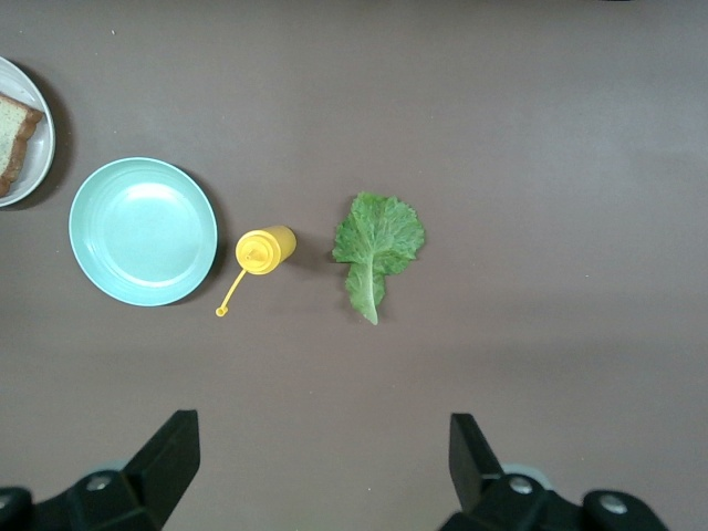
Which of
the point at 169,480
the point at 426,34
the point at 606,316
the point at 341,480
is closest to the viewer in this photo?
the point at 169,480

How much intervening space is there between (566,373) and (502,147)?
1.107 feet

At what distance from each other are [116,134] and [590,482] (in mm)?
852

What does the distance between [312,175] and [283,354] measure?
25.7 cm

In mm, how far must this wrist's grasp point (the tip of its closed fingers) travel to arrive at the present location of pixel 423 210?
455

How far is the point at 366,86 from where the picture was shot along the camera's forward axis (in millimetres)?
561

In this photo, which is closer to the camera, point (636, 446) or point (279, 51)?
point (279, 51)

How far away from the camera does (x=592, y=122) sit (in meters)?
0.566

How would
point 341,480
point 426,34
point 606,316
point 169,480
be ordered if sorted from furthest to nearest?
1. point 341,480
2. point 606,316
3. point 426,34
4. point 169,480

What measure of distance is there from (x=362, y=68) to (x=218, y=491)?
0.651 meters

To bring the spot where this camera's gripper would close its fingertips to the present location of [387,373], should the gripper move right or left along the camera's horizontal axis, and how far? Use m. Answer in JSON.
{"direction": "right", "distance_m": 0.056}

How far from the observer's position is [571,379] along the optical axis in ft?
2.040

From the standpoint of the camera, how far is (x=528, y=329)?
2.002 ft

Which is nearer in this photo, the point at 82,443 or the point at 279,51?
the point at 279,51

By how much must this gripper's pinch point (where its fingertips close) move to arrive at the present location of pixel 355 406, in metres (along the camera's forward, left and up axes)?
(0.466, -0.009, -0.145)

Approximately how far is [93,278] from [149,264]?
74 mm

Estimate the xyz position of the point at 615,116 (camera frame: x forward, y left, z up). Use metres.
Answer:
(0.564, -0.345, 0.201)

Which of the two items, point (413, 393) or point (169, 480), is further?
point (413, 393)

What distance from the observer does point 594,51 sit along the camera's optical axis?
0.552 m

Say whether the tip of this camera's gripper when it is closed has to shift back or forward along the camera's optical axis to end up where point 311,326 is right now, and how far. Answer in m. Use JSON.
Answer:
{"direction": "forward", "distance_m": 0.448}

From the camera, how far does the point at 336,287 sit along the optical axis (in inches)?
23.72

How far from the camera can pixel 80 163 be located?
0.578 meters

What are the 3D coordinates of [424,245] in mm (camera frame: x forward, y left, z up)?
(593, -93, 31)

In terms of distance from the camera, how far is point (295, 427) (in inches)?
25.03

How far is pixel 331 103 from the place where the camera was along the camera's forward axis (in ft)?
1.851

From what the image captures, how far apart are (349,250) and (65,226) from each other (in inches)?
15.60

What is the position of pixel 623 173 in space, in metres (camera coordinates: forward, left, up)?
(0.576, -0.362, 0.128)
